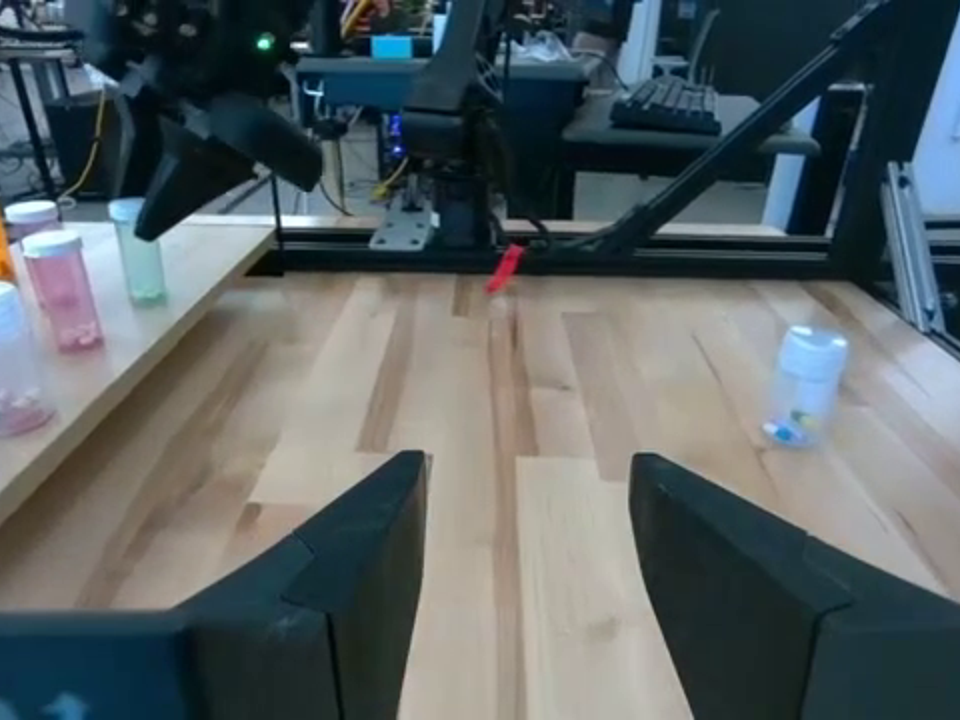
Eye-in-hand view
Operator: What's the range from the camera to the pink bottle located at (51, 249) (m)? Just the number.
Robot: 0.333
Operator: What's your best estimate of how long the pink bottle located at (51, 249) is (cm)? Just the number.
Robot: 6.6
